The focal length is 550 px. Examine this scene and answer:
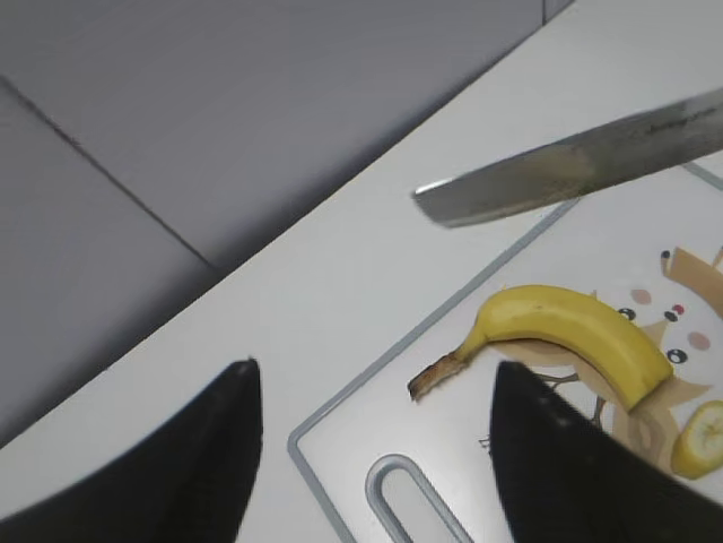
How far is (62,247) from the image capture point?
0.414 m

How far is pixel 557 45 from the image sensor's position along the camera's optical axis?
0.506 meters

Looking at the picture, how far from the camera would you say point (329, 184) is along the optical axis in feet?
1.717

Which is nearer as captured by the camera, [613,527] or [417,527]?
[613,527]

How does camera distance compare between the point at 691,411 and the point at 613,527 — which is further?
the point at 691,411

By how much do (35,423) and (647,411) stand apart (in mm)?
478

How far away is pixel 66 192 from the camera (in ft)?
1.275

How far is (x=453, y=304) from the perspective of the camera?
417 mm

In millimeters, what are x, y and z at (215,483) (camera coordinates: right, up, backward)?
(-24, -37, -90)

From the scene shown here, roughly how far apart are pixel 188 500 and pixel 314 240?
41.1 cm

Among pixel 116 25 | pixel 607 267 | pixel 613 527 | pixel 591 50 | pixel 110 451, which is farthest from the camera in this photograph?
pixel 591 50

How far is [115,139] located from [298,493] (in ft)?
0.904

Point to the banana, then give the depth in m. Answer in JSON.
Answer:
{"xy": [588, 333], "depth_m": 0.350}

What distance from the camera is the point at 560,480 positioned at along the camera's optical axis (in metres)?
0.084

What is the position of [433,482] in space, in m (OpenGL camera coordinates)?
(0.044, -0.149, -0.364)

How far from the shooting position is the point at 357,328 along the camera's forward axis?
0.434m

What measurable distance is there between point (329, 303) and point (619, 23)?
0.357 m

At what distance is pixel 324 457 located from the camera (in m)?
0.391
